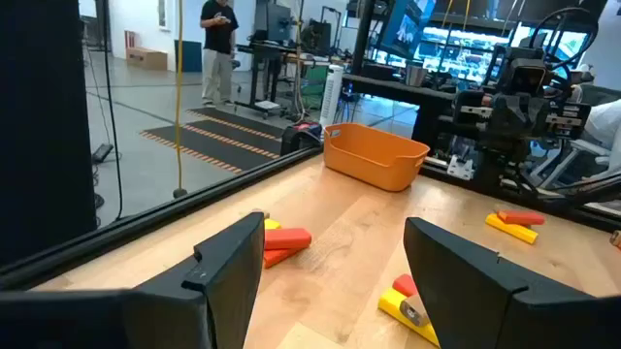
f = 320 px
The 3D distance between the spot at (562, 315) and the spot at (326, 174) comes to 23 in.
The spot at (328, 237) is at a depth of 17 in.
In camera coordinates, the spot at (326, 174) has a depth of 25 in.
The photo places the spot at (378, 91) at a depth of 51 in.
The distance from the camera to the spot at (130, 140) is 115 in.
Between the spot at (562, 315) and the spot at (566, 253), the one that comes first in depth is the spot at (562, 315).
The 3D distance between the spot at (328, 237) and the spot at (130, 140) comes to 121 in.
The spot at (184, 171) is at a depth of 99 in.
